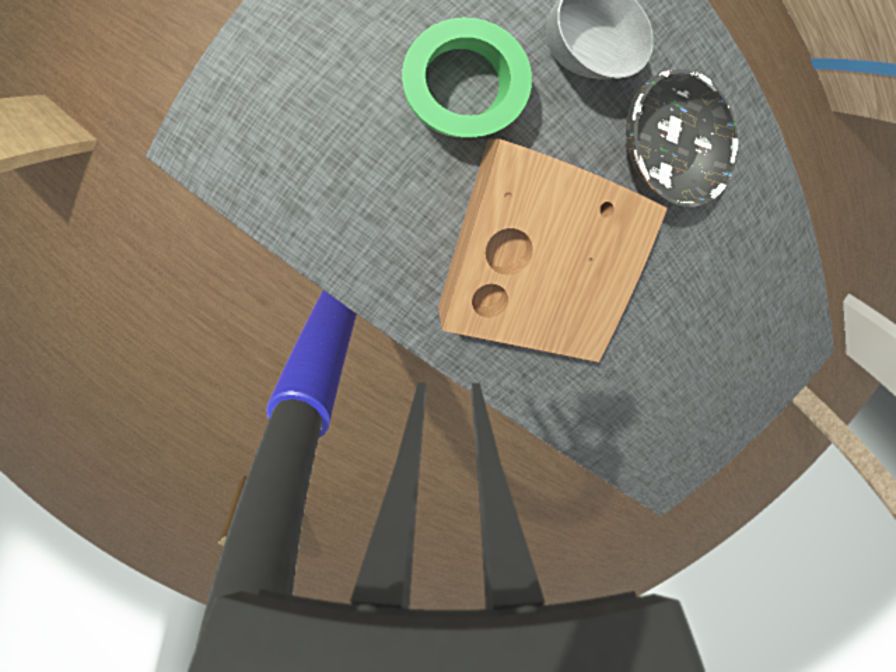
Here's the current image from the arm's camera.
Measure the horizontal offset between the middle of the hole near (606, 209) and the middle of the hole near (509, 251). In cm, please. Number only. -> 10.9
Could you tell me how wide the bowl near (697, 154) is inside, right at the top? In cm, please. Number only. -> 14.7
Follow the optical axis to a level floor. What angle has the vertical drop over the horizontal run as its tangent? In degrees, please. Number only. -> 60
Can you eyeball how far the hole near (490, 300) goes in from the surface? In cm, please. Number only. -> 2.7
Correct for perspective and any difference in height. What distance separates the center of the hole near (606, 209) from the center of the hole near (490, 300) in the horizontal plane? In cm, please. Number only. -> 15.0
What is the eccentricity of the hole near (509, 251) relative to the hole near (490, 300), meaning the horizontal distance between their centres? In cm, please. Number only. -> 5.4
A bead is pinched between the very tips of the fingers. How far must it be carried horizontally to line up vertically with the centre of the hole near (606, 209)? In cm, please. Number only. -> 18.3
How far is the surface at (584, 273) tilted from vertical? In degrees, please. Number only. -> 90
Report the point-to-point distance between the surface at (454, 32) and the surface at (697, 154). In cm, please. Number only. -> 31.9
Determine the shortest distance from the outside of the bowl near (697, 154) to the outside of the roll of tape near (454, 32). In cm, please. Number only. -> 11.0
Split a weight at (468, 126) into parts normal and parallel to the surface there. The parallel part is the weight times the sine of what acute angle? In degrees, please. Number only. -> 0
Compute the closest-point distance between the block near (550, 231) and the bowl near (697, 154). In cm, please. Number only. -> 0.9
